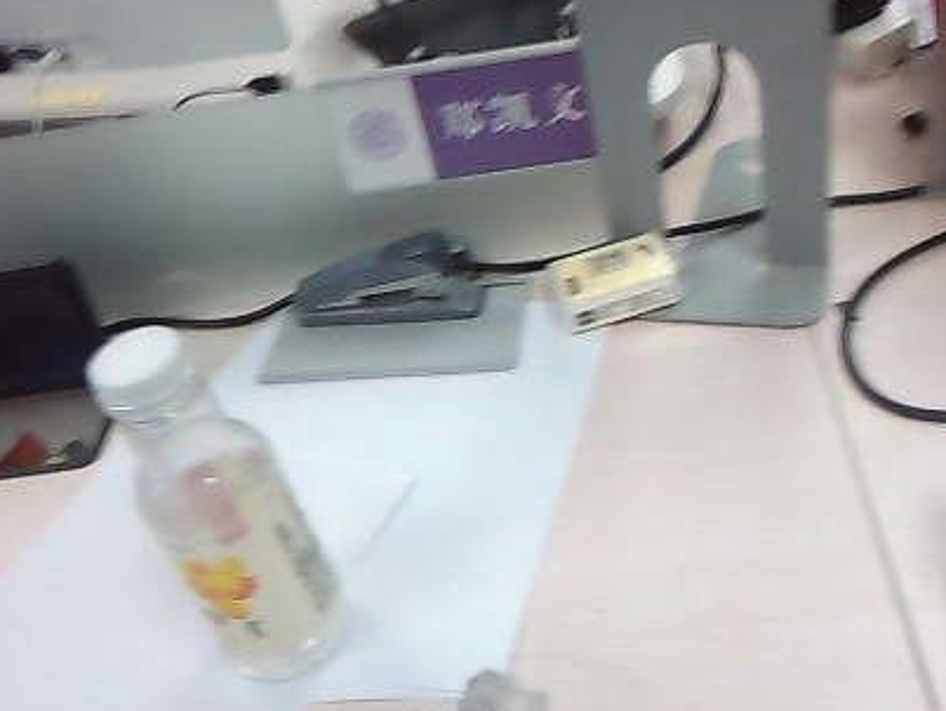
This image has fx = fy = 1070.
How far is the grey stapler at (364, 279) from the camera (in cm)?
76.9
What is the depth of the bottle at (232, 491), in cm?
46.4
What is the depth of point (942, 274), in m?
0.710
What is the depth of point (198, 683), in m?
0.565
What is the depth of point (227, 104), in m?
0.706
